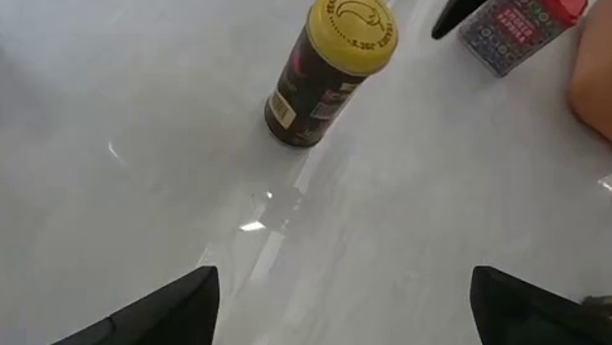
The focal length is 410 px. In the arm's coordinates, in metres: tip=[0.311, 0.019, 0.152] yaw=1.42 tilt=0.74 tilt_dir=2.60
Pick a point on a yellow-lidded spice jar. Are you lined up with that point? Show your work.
Yellow-lidded spice jar: pixel (343, 48)
Going straight down, the gripper lands at: (244, 325)
Error right in the picture ≈ 0.023 m
Error up in the picture ≈ 0.125 m
Picture right, in the arm's axes = (cos(yaw), sin(yaw)) = (cos(1.42), sin(1.42)) = (0.150, 0.989)
Picture up, in the arm's axes = (-sin(yaw), cos(yaw)) = (-0.989, 0.150)
Move = error right * picture right + error up * picture up = 0.023 * (0.150, 0.989) + 0.125 * (-0.989, 0.150) = (-0.120, 0.041) m
Target = tip + move = (0.311, 0.019) + (-0.120, 0.041) = (0.191, 0.060) m
Distance to move = sqrt((-0.120)^2 + 0.041^2) = 0.127 m
Lined up (within 0.02 m)? 0.127 >= 0.02, so no
